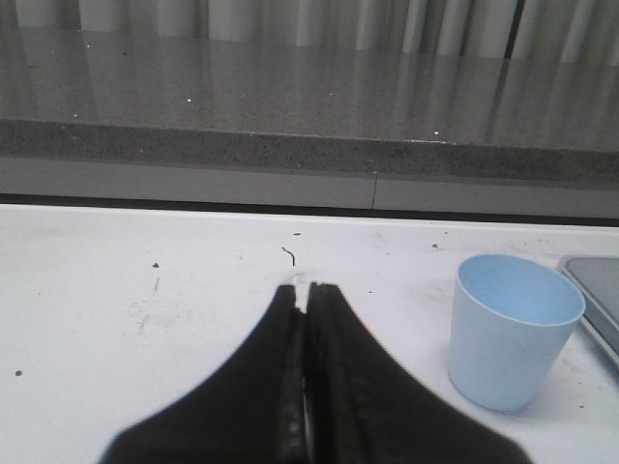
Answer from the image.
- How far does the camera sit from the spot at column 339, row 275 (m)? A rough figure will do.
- 0.45m
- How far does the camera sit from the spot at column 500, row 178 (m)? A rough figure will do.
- 0.54m
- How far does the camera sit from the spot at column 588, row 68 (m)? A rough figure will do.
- 1.06m
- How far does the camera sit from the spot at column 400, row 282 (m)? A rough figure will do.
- 0.44m
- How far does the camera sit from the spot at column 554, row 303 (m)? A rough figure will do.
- 0.32m
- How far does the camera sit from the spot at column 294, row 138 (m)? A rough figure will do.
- 0.51m
